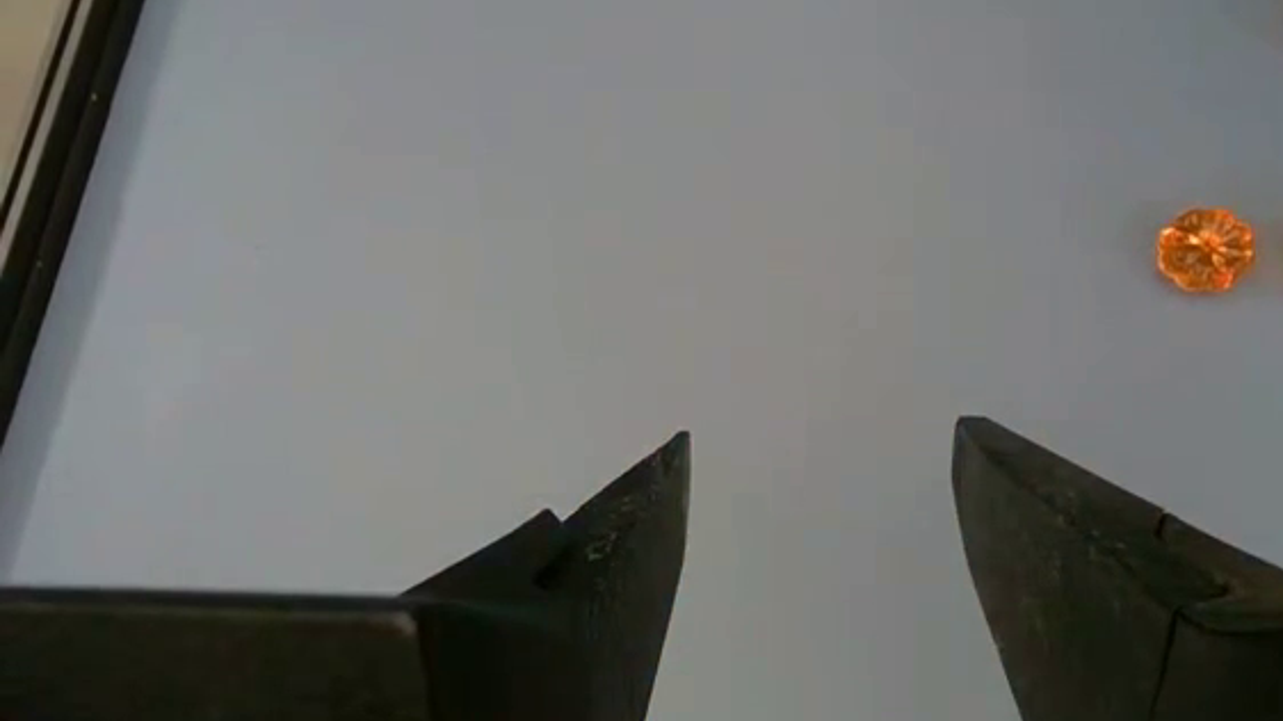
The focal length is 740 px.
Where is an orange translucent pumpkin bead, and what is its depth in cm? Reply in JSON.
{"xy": [1204, 240], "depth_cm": 20.1}
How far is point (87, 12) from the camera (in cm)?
32.5
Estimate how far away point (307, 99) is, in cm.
30.4
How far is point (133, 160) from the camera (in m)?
0.320
